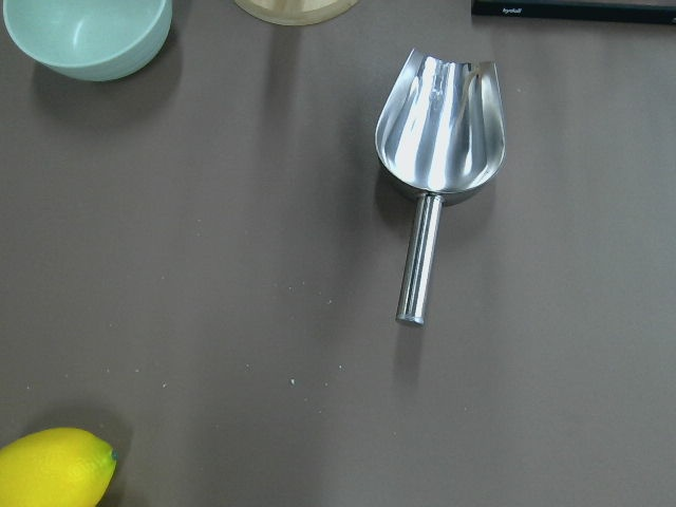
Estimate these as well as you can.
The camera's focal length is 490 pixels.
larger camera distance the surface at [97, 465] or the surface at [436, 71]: surface at [436, 71]
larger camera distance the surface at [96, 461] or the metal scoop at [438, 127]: metal scoop at [438, 127]
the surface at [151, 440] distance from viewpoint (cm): 36.0
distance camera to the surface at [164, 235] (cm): 39.7
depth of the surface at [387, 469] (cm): 34.9
